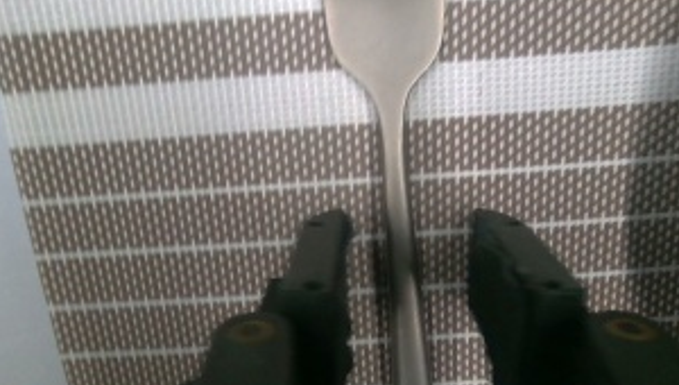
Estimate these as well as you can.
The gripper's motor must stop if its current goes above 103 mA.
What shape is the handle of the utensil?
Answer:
Long and narrow
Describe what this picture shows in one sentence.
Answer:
A metal utensil lies on a striped woven mat, with two dark gripper fingers at the bottom of the view.
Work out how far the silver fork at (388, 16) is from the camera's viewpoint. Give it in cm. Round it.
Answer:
around 10 cm
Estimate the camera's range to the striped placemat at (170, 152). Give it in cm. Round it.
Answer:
around 11 cm
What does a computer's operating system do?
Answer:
It manages the computer's hardware and lets other programs run.
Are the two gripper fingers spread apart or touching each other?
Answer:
They are spread apart.
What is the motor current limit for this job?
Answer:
103 mA
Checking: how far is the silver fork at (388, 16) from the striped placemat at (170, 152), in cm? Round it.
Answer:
around 5 cm
